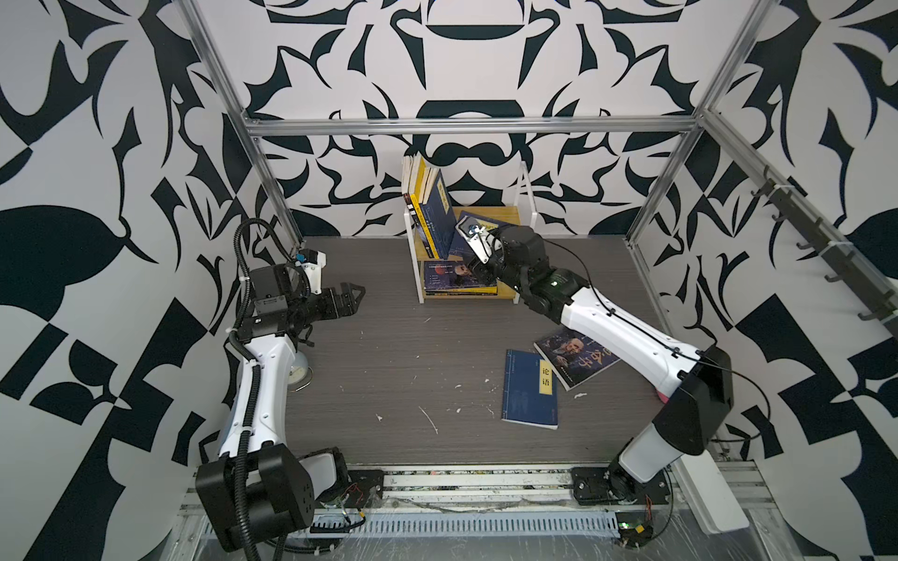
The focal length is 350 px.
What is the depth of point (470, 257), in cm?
70.5
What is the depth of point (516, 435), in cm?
84.7
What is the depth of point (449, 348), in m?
0.965
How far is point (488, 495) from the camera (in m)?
0.747
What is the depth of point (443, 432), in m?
0.835
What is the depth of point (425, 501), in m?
0.743
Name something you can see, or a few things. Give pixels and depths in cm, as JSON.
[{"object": "yellow cartoon cover book", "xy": [422, 215], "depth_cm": 79.3}, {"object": "black book standing on shelf", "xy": [410, 205], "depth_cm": 77.2}]
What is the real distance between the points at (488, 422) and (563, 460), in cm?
18.2
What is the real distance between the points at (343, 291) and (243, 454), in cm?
36.7
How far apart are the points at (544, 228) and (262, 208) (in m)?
0.923
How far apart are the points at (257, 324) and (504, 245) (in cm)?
41.4
